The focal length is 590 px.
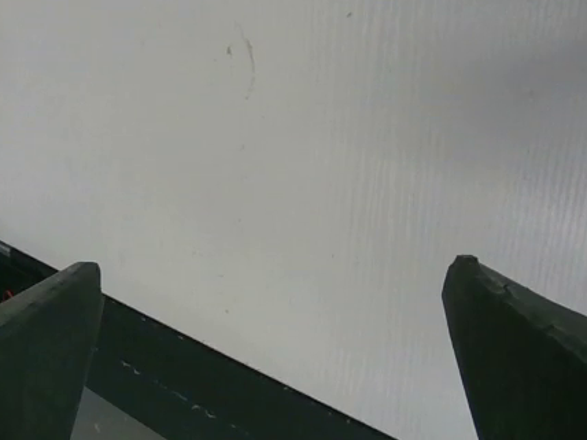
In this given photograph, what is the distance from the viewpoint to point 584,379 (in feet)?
0.28

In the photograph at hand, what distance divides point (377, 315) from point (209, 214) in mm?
138

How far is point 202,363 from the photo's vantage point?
486 mm

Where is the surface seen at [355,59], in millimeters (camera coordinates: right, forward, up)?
(32, 310, 86)

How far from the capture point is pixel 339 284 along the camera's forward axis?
0.37 meters

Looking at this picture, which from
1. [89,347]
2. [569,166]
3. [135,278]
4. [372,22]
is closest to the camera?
[89,347]

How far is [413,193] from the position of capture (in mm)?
320

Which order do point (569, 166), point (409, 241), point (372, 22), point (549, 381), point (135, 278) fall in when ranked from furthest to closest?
point (135, 278), point (409, 241), point (372, 22), point (569, 166), point (549, 381)

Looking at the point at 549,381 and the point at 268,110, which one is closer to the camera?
the point at 549,381

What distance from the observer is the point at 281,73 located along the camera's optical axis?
34.1 centimetres

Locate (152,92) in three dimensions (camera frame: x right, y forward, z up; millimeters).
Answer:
(-99, 406, 90)

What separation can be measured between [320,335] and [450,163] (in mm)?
154

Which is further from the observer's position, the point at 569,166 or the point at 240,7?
the point at 240,7

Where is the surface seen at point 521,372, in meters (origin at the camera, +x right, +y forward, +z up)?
(0.040, 0.105, -0.026)

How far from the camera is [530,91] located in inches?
10.55

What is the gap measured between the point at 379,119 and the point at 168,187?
7.23 inches

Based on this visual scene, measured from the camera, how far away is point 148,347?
1.715 ft

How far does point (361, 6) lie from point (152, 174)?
212 millimetres

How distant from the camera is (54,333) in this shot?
0.378 ft

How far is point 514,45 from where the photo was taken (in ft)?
0.87

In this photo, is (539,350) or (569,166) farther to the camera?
(569,166)

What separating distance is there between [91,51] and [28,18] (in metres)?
0.08

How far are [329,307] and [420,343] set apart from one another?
0.06 metres
